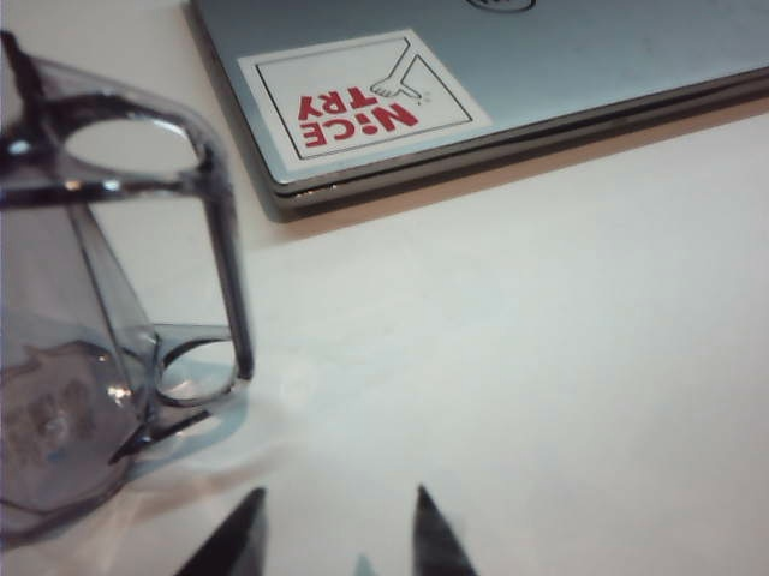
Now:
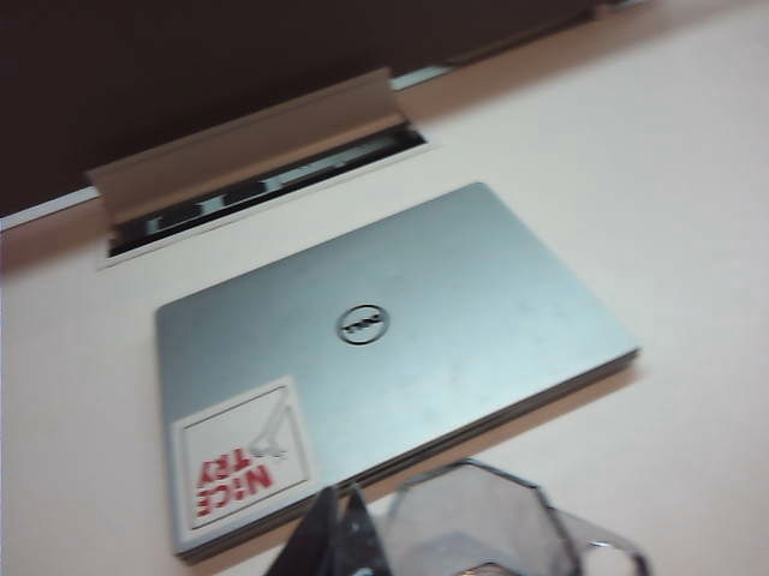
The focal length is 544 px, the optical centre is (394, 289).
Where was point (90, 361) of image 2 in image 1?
[71, 21]
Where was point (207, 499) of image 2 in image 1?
[318, 131]
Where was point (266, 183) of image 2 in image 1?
out of view
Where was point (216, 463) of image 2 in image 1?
[323, 99]
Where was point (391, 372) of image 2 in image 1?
[555, 38]
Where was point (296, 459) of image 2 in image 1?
[445, 101]
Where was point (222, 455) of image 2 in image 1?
[330, 92]
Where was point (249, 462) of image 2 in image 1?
[375, 101]
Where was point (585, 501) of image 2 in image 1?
out of view
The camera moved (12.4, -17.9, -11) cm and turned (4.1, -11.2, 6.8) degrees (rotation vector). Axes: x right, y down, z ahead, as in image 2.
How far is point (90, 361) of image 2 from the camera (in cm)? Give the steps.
Same point in image 1: (71, 21)
Lens distortion: small
With the camera's turn undone = (71, 21) rotated by (-4.1, 11.2, -6.8) degrees = (185, 118)
Parallax in y = 118 - 361 = -243 px
Pixels from centre = 118 - 289 = -171 px
Depth = (focal length * move down - pixels from centre * move ahead) / parallax = (544 * (-17.9) - (-171) * (-11)) / (-243) = (-9737.6 - 1881) / (-243) = -11618.6 / (-243) = 47.8 cm
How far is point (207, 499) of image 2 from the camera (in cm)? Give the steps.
Same point in image 1: (318, 131)
Lens distortion: small
With the camera's turn undone = (318, 131) rotated by (-4.1, 11.2, -6.8) degrees = (410, 177)
Parallax in y = 177 - 499 = -322 px
Pixels from centre = 177 - 289 = -112 px
Depth = (focal length * move down - pixels from centre * move ahead) / parallax = (544 * (-17.9) - (-112) * (-11)) / (-322) = (-9737.6 - 1232) / (-322) = -10969.6 / (-322) = 34.1 cm
